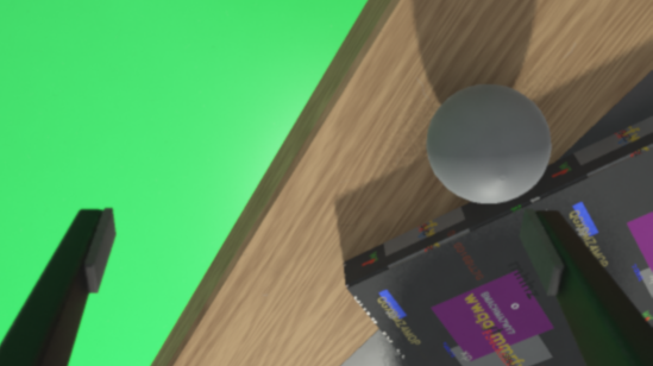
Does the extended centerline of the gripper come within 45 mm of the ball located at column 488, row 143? No.
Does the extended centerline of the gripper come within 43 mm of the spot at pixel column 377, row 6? Yes.
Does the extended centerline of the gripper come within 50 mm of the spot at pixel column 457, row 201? No.
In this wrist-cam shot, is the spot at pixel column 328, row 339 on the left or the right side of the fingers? Right.
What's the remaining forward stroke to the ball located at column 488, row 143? ~6.1 cm.
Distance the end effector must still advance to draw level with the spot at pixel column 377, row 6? ~10.9 cm.
